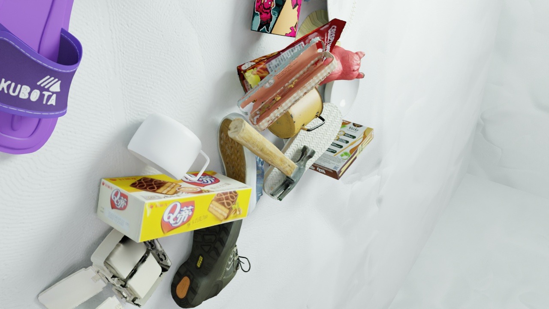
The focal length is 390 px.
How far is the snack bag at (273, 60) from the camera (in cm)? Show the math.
Opposite edges: (238, 78), (345, 25)
Actual span across the line of sight ≈ 22.1 cm
Span in pixels = √((345 − 238)² + (78 − 25)²) = 119 px
Depth = focal length × actual span ÷ span in pixels = 390 × 22.1 ÷ 119 = 72.4 cm
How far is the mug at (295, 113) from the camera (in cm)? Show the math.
Opposite edges: (274, 135), (320, 95)
Actual span across the line of sight ≈ 12.4 cm
Span in pixels = √((320 − 274)² + (135 − 95)²) = 61 px
Depth = focal length × actual span ÷ span in pixels = 390 × 12.4 ÷ 61 = 79.3 cm
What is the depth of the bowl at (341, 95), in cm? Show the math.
Opposite edges: (343, 80), (344, 117)
Actual span across the line of sight ≈ 9.5 cm
Span in pixels = √((344 − 343)² + (117 − 80)²) = 37 px
Depth = focal length × actual span ÷ span in pixels = 390 × 9.5 ÷ 37 = 100.1 cm
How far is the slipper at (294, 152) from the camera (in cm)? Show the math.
Opposite edges: (263, 188), (340, 111)
Actual span across the line of sight ≈ 25.2 cm
Span in pixels = √((340 − 263)² + (188 − 111)²) = 109 px
Depth = focal length × actual span ÷ span in pixels = 390 × 25.2 ÷ 109 = 90.2 cm
